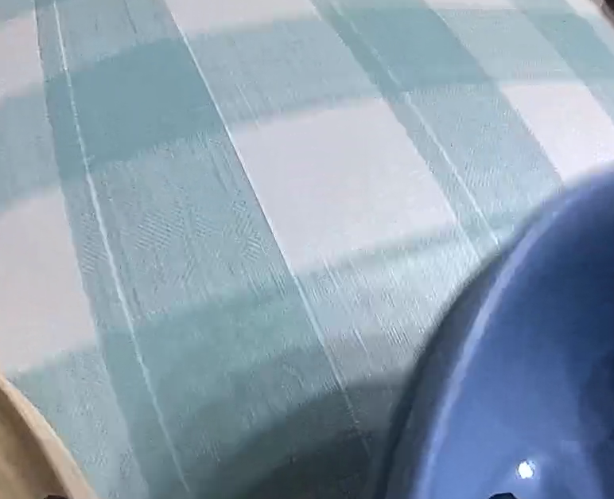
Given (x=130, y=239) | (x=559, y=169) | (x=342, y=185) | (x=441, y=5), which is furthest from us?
(x=441, y=5)

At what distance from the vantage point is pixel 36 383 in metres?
0.154

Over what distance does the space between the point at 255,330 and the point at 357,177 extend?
8.1cm

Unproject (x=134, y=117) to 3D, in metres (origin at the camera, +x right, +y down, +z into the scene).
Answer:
(-0.078, -0.064, 0.212)

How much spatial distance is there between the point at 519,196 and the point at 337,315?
11.1 cm

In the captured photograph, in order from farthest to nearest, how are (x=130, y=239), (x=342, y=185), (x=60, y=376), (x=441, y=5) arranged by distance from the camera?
(x=441, y=5) → (x=342, y=185) → (x=130, y=239) → (x=60, y=376)

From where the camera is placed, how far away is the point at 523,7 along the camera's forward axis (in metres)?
0.306

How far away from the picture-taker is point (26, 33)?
0.783 feet

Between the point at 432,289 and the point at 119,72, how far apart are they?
7.15 inches

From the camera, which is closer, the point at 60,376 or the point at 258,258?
the point at 60,376

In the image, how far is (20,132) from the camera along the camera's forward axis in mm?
204

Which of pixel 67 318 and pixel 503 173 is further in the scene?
pixel 503 173

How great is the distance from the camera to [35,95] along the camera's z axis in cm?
21.6

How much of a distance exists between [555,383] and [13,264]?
0.660ft

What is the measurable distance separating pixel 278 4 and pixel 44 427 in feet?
0.820

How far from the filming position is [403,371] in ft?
0.571

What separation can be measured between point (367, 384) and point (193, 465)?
0.223 ft

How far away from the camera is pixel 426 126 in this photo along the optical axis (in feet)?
0.754

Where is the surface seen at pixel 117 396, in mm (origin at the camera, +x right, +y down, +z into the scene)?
(-67, 50, 156)

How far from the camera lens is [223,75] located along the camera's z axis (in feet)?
0.752

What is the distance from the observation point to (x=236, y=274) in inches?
7.18

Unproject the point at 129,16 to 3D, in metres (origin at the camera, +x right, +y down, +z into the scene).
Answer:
(-0.097, -0.140, 0.248)
